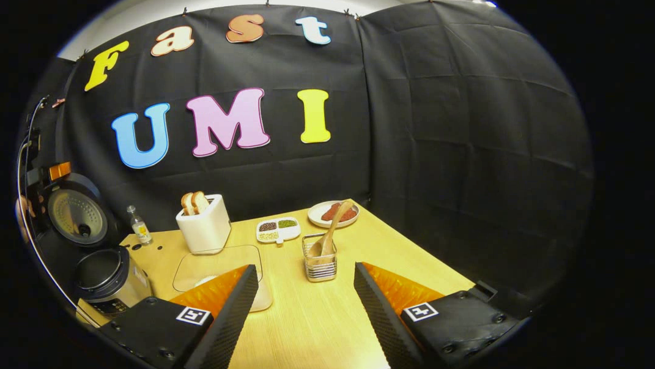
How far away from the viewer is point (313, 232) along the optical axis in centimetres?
70.9

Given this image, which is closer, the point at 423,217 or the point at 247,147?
the point at 247,147

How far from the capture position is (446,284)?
0.36 m

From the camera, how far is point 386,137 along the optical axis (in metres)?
1.08

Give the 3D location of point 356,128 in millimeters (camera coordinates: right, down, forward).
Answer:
(177, -376, 1113)

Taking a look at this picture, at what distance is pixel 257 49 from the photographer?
0.72 meters

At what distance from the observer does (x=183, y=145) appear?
0.68m

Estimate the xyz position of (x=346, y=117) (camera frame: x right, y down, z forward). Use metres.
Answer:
(0.117, -0.437, 1.065)

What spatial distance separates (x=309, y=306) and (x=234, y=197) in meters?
0.68

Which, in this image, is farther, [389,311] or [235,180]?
[235,180]

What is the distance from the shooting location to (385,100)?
1009 millimetres

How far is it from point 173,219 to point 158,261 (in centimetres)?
31.5

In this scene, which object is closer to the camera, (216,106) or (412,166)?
(216,106)

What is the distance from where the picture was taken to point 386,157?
1118mm

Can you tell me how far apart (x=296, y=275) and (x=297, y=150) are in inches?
26.95

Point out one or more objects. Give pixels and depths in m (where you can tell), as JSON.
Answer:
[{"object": "rice cooker", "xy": [109, 276]}, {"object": "wire chopstick holder", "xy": [321, 265]}, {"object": "clear tray", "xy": [219, 264]}, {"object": "wooden spoon", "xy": [329, 231], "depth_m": 0.475}, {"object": "small bottle", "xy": [140, 231], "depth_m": 0.503}, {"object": "white toaster", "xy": [204, 229], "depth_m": 0.526}]

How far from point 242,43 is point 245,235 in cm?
105.8

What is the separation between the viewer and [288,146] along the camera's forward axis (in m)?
0.94
